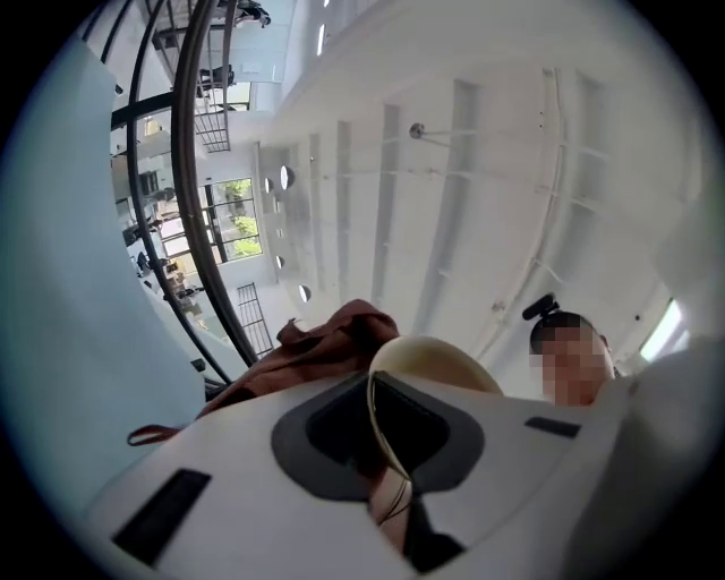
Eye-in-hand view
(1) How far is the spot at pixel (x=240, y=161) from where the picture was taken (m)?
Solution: 4.391
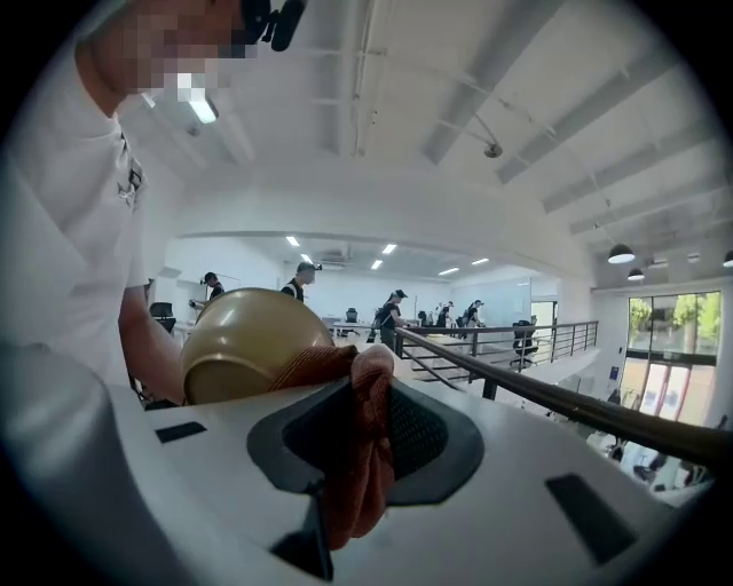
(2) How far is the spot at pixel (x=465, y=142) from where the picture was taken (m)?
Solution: 1.805
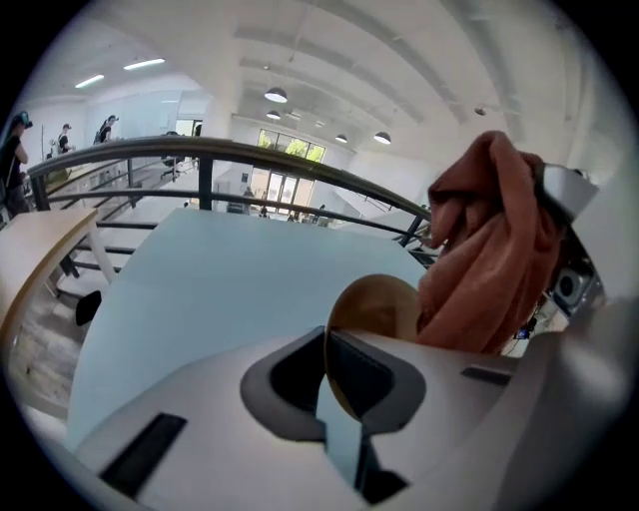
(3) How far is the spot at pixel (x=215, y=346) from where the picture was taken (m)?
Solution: 0.203
